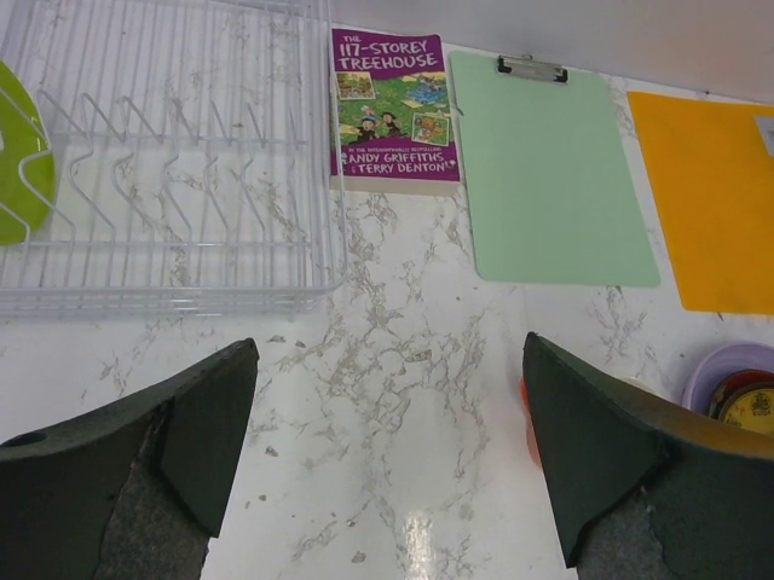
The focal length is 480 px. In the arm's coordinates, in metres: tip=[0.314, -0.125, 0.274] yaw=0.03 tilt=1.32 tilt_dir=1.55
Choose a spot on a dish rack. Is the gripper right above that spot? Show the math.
Dish rack: at (184, 108)
Spot straight below the gripper: (320, 449)
Gap right in the image ≈ -0.157 m
Gap up in the image ≈ 0.321 m
Image right, in the arm's axes = (cos(yaw), sin(yaw)) = (cos(0.03), sin(0.03)) = (1.000, 0.030)
Image up, in the arm's axes = (-sin(yaw), cos(yaw)) = (-0.030, 1.000)
Move = gap right × image right + gap up × image up = -0.157 × (1.000, 0.030) + 0.321 × (-0.030, 1.000) = (-0.167, 0.316) m
New position = tip + move = (0.314, -0.125) + (-0.167, 0.316) = (0.147, 0.191) m
Distance to move = √((-0.167)² + 0.316²) = 0.357 m
Lined up (within 0.02 m)? 0.357 ≥ 0.02, so no
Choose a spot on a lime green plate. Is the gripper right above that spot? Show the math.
Lime green plate: at (22, 138)
Spot straight below the gripper: (320, 449)
Gap right in the image ≈ -0.251 m
Gap up in the image ≈ 0.218 m
Image right, in the arm's axes = (cos(yaw), sin(yaw)) = (cos(0.03), sin(0.03)) = (1.000, 0.030)
Image up, in the arm's axes = (-sin(yaw), cos(yaw)) = (-0.030, 1.000)
Move = gap right × image right + gap up × image up = -0.251 × (1.000, 0.030) + 0.218 × (-0.030, 1.000) = (-0.258, 0.210) m
New position = tip + move = (0.314, -0.125) + (-0.258, 0.210) = (0.056, 0.085) m
Distance to move = √((-0.258)² + 0.210²) = 0.333 m
Lined up (within 0.02 m)? 0.333 ≥ 0.02, so no
